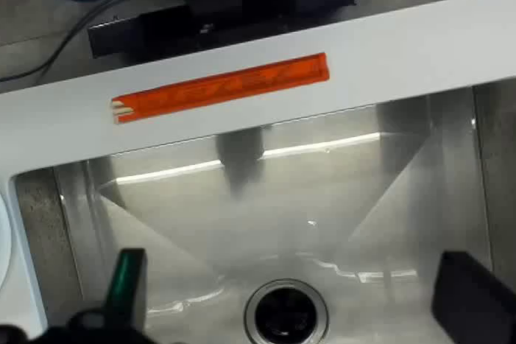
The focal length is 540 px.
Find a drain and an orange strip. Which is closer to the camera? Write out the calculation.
Drain: pixel (286, 317), depth ≈ 76.9 cm
Orange strip: pixel (220, 87), depth ≈ 55.2 cm
Compare the depths: 55.2 < 76.9
Closer to the camera: orange strip
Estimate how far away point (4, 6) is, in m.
1.478
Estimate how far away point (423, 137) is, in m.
0.695
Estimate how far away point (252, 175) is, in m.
0.731
